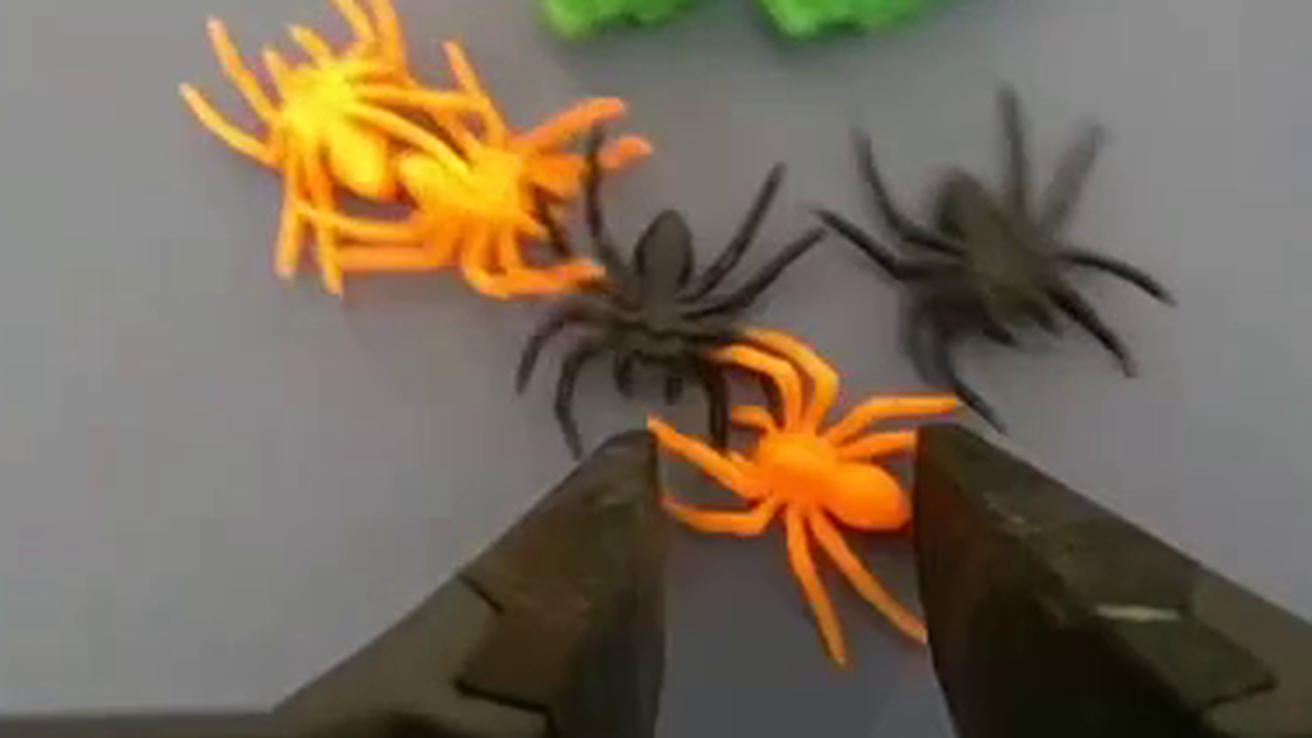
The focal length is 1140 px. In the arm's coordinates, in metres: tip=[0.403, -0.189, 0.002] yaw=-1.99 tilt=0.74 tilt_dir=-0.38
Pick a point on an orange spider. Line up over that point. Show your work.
Orange spider: pixel (788, 466)
Spot straight below the gripper: (779, 498)
Gap right in the image ≈ 0.001 m
Gap up in the image ≈ 0.003 m
Image right, in the arm's axes = (cos(yaw), sin(yaw)) = (cos(-1.99), sin(-1.99)) = (-0.407, -0.913)
Image up, in the arm's axes = (-sin(yaw), cos(yaw)) = (0.913, -0.407)
Move = gap right * image right + gap up * image up = 0.001 * (-0.407, -0.913) + 0.003 * (0.913, -0.407) = (0.002, -0.002) m
Goal = tip + move = (0.403, -0.189) + (0.002, -0.002) = (0.405, -0.191) m
Length of the move = sqrt(0.002^2 + (-0.002)^2) = 0.003 m
Lined up before moving (within 0.02 m)? 0.003 < 0.02, so yes
